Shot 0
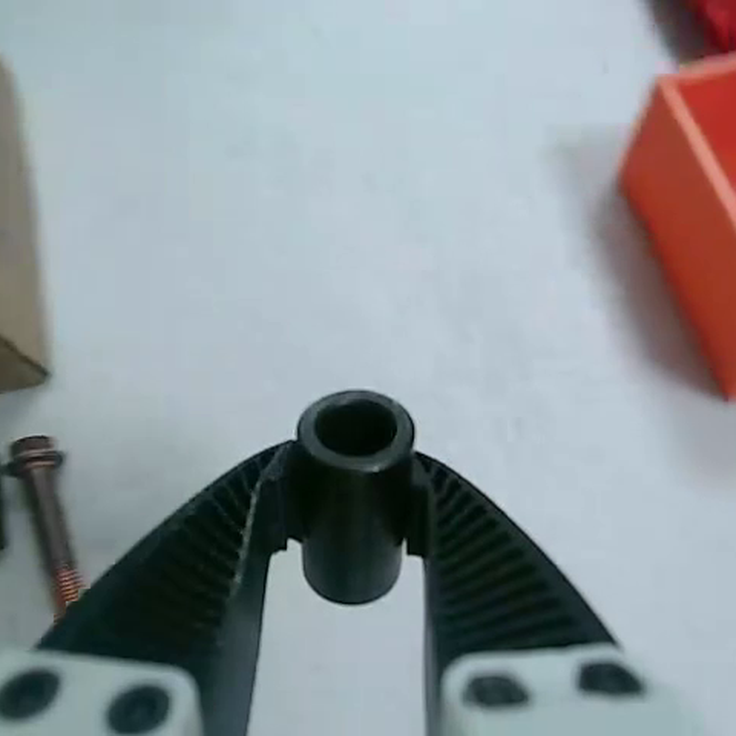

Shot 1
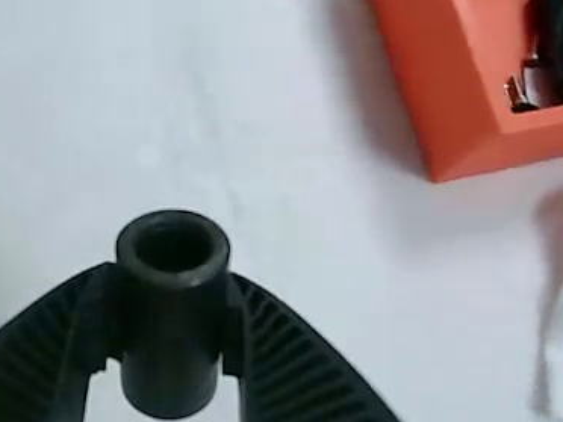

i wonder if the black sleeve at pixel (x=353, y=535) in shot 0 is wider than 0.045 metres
No.
